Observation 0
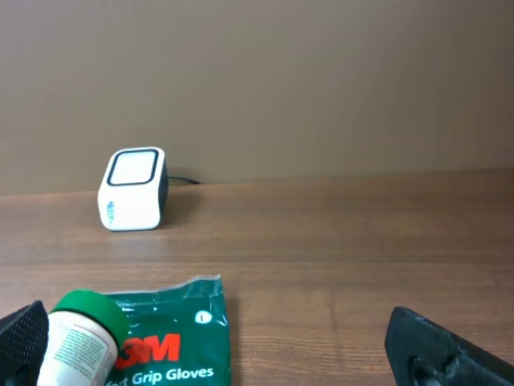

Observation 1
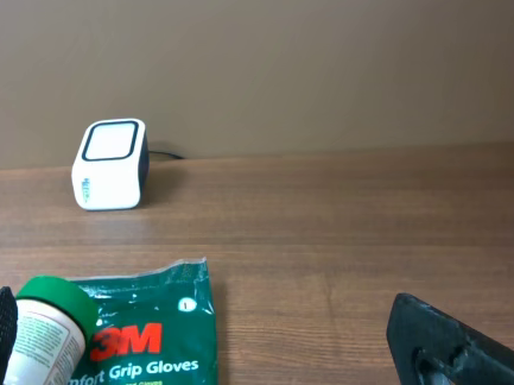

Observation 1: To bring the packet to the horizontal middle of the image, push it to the right.
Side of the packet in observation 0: left.
